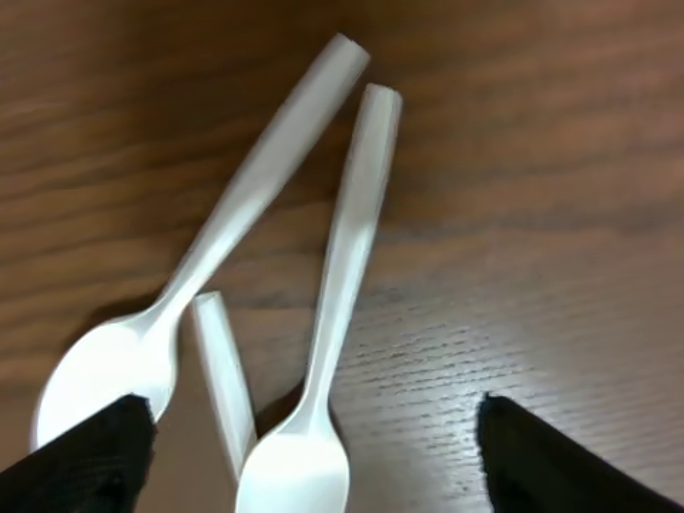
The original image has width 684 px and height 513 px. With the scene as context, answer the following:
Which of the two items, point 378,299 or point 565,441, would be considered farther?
point 378,299

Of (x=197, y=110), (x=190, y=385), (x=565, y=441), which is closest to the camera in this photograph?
(x=565, y=441)

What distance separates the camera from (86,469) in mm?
68

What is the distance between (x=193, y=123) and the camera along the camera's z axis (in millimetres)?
139

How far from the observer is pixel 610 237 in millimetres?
145

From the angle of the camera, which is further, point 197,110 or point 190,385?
point 190,385

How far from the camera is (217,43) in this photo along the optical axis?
13.4 cm

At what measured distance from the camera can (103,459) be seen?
73 millimetres

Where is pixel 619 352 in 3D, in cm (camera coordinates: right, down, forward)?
(8.8, 3.1, 15.3)

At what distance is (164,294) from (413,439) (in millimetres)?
98

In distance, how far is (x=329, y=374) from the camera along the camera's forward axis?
0.502ft

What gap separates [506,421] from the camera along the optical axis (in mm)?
85

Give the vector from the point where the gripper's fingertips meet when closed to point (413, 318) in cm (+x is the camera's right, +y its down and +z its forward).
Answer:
(3.1, -1.4, 5.7)

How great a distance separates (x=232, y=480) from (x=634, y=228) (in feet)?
0.519

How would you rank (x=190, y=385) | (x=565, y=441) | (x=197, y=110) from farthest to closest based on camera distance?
(x=190, y=385), (x=197, y=110), (x=565, y=441)

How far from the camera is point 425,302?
0.150 meters

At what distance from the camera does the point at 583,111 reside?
0.450 feet

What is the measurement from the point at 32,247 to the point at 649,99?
0.643ft

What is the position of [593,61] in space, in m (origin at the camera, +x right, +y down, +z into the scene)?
(0.070, -0.055, 0.134)

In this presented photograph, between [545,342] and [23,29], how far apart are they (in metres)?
0.190

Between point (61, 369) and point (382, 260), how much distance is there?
0.363 ft

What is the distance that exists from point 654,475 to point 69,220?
214 millimetres

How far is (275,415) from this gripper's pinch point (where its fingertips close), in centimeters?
7.0

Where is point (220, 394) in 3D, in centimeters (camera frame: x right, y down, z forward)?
(-4.2, 4.8, 15.7)

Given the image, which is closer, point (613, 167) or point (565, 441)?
point (565, 441)

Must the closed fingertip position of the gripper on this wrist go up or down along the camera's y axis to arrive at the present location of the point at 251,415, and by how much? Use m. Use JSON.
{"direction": "down", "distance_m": 0.021}

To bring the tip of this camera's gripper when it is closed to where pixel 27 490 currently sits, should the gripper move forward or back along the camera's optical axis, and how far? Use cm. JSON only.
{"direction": "back", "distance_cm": 4.0}
